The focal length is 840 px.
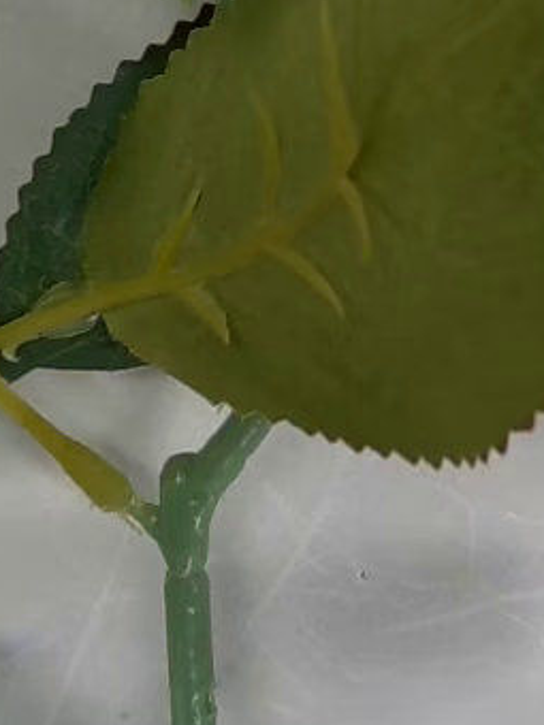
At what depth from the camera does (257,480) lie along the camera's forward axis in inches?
4.32

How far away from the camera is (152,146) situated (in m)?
0.072

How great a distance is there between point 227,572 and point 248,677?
0.018 m

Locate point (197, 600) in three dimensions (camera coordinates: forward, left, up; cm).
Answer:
(11.6, 1.0, -3.1)

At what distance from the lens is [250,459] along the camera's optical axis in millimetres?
108

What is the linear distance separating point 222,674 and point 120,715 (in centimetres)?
1.6

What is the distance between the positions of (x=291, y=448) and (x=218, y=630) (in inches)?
1.17

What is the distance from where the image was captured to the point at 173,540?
0.361ft

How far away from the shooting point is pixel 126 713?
0.125m

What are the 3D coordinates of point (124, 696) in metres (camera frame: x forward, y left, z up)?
(0.123, 0.020, -0.046)

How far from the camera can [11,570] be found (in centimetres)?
11.3

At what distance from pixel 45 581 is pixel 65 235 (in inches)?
2.16

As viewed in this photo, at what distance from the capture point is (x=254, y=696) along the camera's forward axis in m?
0.125

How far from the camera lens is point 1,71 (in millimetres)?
86

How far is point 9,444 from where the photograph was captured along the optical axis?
0.345ft

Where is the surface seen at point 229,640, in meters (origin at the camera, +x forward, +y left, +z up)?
(0.121, 0.006, -0.038)

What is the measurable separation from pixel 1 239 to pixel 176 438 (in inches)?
1.26
